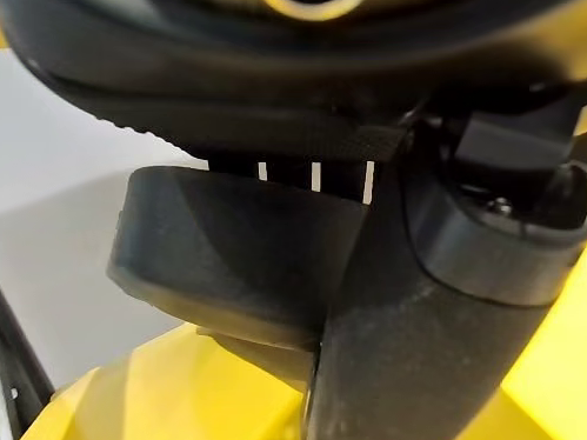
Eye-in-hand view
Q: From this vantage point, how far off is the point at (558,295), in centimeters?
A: Approximately 5.9cm.
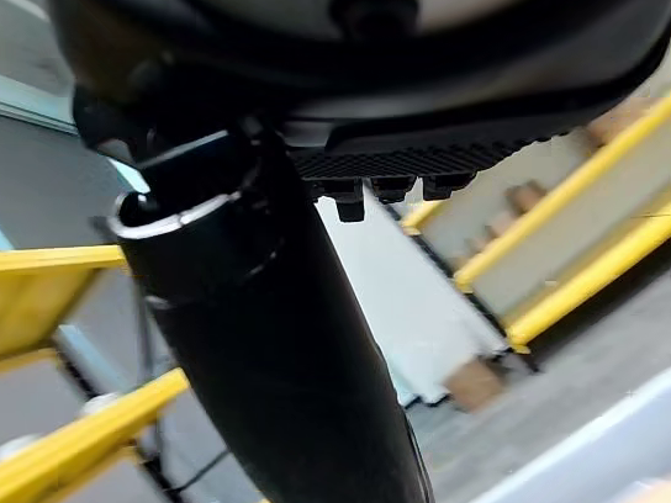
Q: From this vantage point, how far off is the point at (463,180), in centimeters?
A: Approximately 10.0cm.
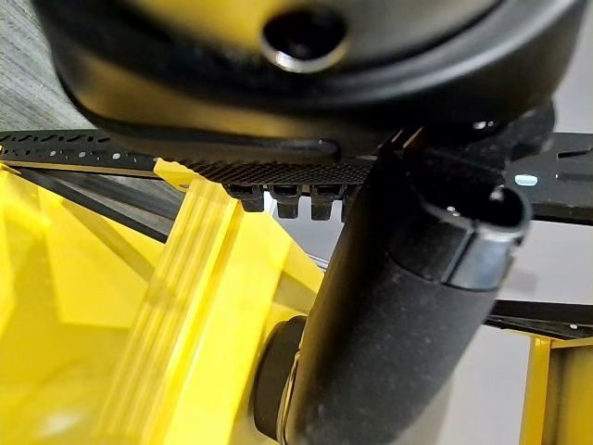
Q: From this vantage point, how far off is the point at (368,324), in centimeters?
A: Approximately 6.6cm.
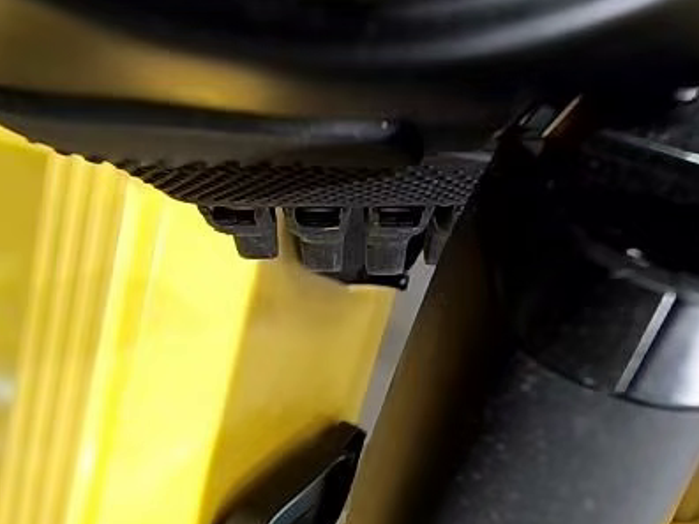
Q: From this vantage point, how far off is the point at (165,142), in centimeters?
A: Approximately 6.6cm.
